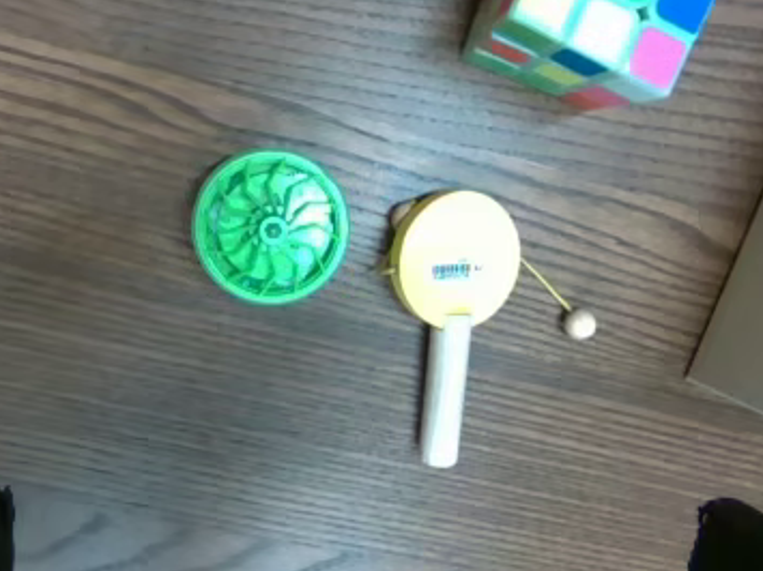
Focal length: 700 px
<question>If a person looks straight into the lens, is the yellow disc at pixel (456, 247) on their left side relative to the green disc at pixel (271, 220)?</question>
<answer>yes</answer>
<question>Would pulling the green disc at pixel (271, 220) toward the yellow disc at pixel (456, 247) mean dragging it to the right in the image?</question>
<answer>yes</answer>
